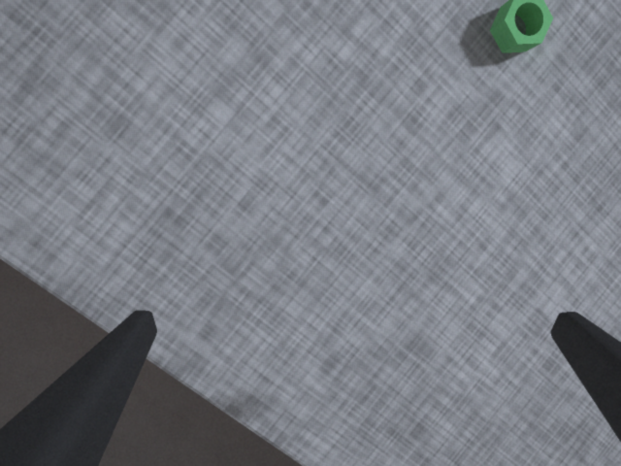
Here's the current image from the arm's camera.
left/right shift for the surface at 42,43: Left: 93 mm.
offset to the nut, gripper frame: Right: 68 mm, up: 62 mm, forward: 87 mm.
shift to point the fingers at the surface at 480,322: Right: 55 mm, down: 39 mm.
end effector move to the surface at 369,399 (L/R, U/D, F/B): Right: 11 mm, down: 61 mm, forward: 22 mm.
